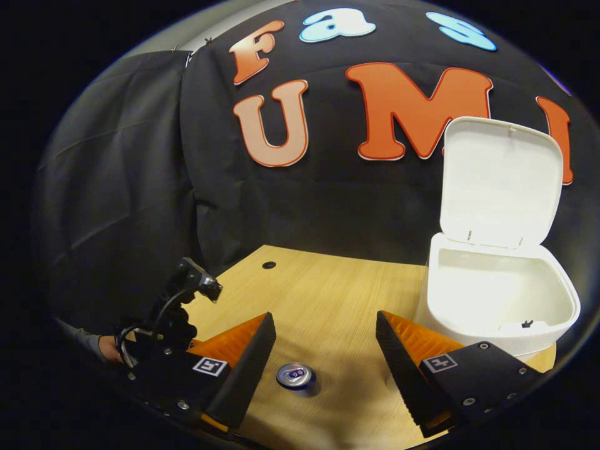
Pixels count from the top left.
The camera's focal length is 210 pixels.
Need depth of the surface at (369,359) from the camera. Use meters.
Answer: 0.314 m
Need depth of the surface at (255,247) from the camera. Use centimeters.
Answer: 87.5 cm
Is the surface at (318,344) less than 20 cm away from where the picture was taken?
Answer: no
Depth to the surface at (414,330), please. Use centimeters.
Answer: 9.5 cm
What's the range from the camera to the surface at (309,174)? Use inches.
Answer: 23.7 in
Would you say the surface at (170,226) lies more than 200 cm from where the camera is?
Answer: no
